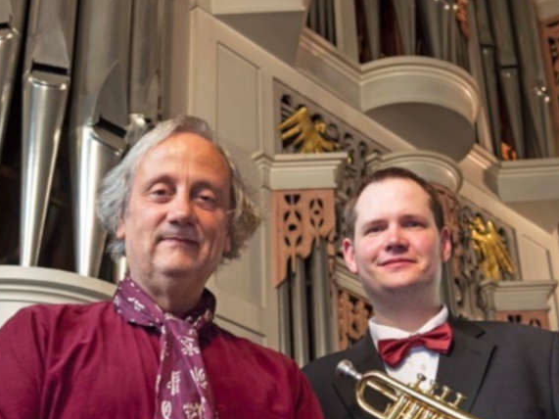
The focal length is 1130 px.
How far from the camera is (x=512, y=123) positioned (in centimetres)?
615

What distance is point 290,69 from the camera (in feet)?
15.6

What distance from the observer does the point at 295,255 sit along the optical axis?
4027 millimetres

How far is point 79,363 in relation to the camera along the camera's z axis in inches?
71.8

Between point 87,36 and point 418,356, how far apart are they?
1.75m

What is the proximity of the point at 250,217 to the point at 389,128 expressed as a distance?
3.04 metres

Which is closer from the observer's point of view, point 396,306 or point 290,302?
point 396,306

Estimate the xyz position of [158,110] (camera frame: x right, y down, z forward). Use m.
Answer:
(-0.39, -0.32, 3.60)

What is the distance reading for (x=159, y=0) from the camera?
3.94m

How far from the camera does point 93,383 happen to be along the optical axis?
1.80 meters

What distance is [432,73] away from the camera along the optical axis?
5.01m

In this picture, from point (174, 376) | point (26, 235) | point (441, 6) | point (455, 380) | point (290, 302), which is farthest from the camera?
point (441, 6)

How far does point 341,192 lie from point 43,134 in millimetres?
1521

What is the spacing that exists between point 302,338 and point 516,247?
218cm

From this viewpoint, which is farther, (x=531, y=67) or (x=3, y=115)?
(x=531, y=67)

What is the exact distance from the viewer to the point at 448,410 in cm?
200

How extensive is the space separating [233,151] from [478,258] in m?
1.49

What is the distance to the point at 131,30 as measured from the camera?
369cm

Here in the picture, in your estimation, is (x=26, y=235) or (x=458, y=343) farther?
(x=26, y=235)

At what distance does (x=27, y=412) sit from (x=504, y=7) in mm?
5316

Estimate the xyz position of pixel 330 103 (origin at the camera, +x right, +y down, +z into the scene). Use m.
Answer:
(0.22, -0.46, 4.87)

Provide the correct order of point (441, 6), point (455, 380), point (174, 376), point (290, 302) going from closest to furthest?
1. point (174, 376)
2. point (455, 380)
3. point (290, 302)
4. point (441, 6)

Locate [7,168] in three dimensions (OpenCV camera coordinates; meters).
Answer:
(-0.84, -0.12, 3.49)
